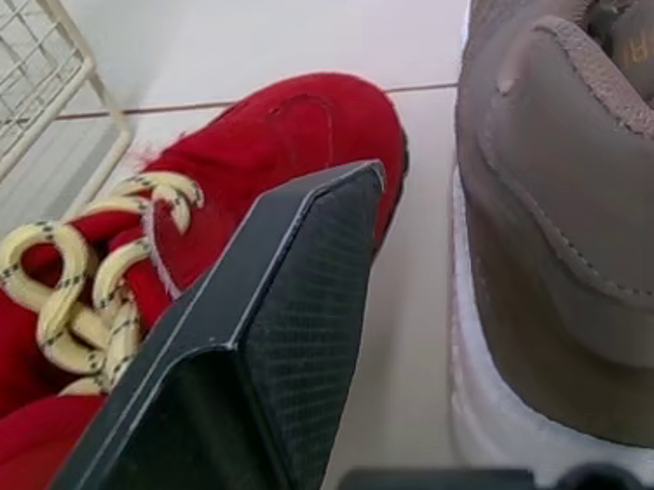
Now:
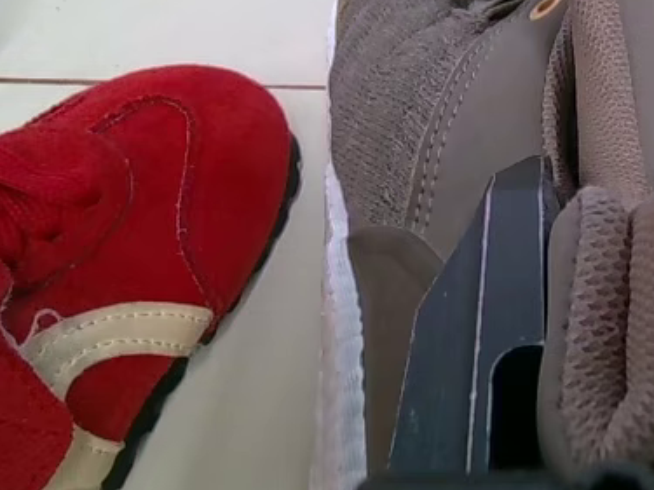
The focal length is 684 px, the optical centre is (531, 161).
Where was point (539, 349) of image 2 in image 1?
moved
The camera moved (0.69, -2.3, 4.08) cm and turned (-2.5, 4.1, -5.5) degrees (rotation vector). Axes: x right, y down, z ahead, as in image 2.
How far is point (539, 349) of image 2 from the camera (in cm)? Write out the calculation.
In image 1: it moved, so can't triangulate
Depth ≈ 6.0 cm
